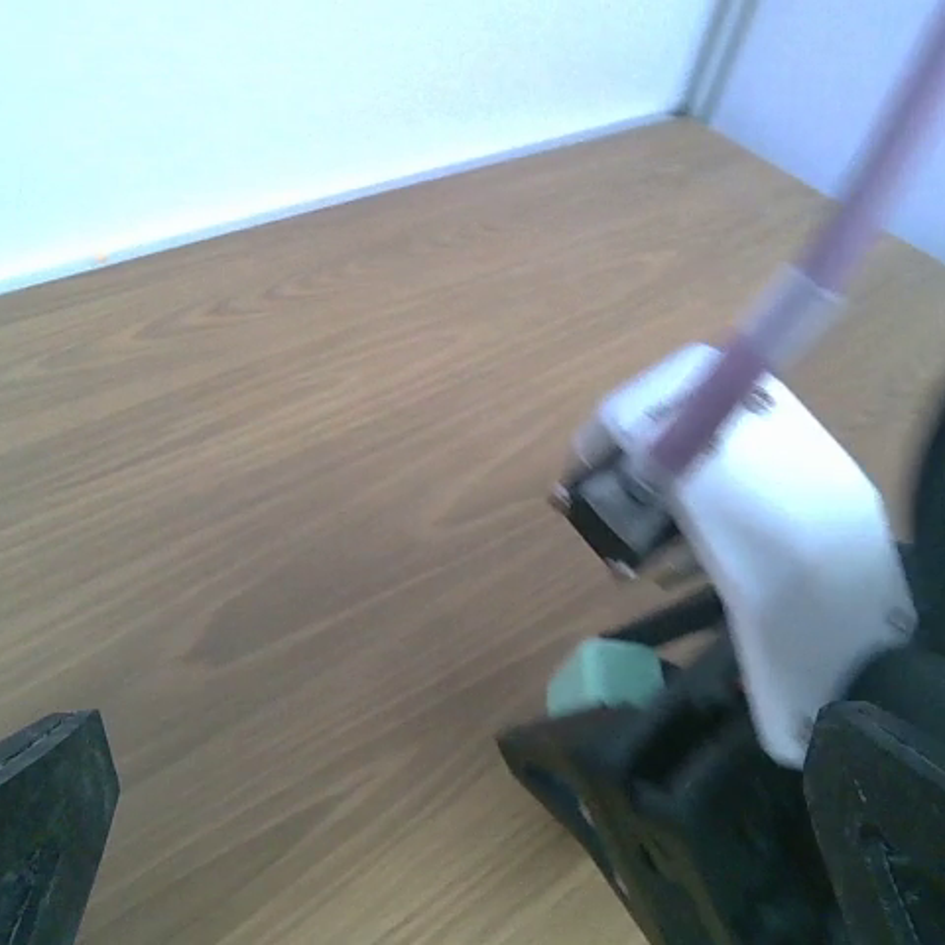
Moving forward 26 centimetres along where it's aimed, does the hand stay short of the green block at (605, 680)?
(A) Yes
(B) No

(B) No

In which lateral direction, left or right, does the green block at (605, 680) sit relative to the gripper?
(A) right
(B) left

(A) right

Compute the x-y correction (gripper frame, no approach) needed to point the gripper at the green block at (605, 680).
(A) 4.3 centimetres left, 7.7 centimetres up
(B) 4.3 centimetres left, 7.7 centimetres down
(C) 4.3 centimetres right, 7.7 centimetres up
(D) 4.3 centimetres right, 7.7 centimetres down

(D) 4.3 centimetres right, 7.7 centimetres down

